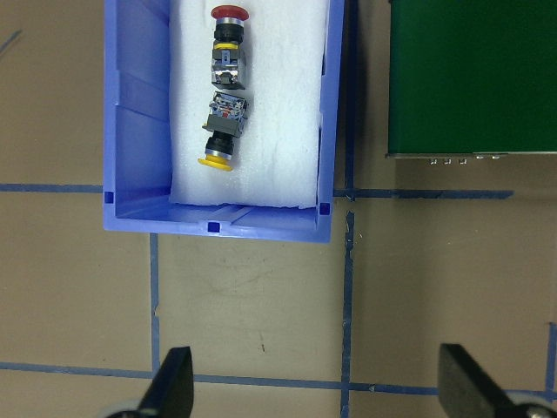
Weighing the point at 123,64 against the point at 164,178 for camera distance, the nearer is the point at 123,64.
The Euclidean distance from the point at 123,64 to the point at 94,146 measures 17.5 cm.
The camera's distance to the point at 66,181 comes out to 50.4 cm.
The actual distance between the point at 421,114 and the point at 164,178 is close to 28.3 cm.
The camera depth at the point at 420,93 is 39.2 cm.
